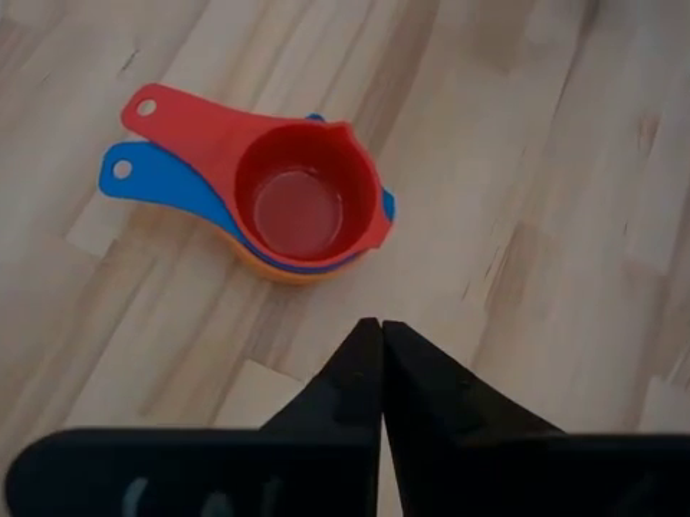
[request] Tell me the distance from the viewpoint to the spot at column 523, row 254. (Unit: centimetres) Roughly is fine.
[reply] Roughly 33 cm from the viewpoint.
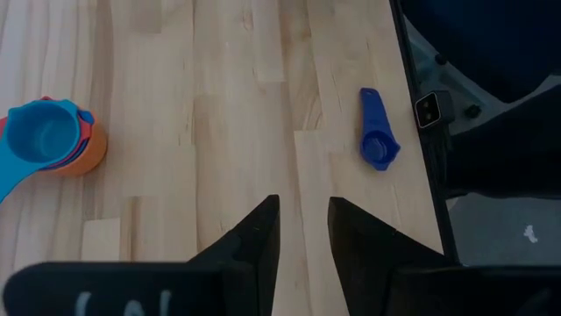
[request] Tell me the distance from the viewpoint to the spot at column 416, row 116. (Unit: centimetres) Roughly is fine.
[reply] Roughly 44 cm from the viewpoint.
